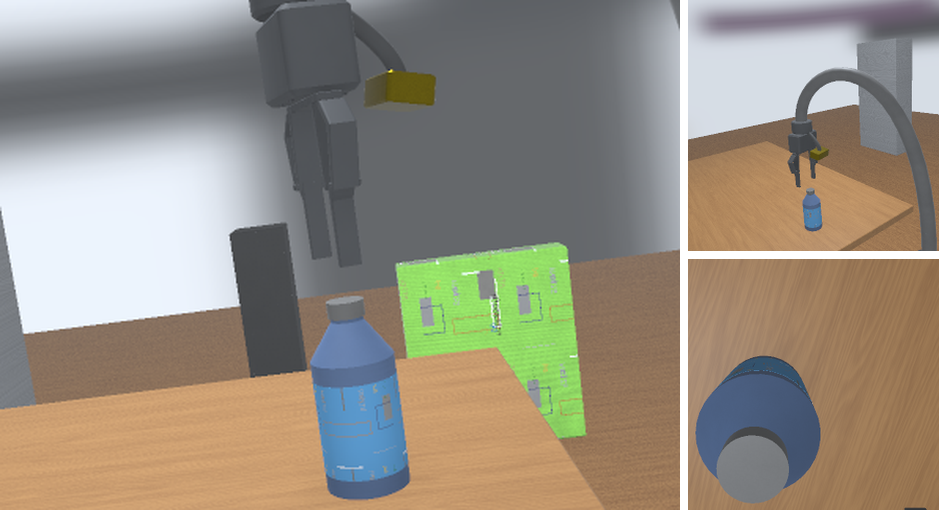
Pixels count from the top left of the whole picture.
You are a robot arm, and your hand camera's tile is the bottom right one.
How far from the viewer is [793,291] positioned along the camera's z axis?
283mm

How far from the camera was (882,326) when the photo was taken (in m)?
0.295

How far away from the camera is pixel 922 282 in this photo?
0.959ft

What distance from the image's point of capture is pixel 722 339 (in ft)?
0.931

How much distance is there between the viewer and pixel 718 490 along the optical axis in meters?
0.305

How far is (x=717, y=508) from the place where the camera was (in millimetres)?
307

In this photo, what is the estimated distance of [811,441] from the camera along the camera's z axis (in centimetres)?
18.7

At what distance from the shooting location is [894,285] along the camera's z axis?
0.291 meters

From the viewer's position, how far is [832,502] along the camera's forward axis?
317mm
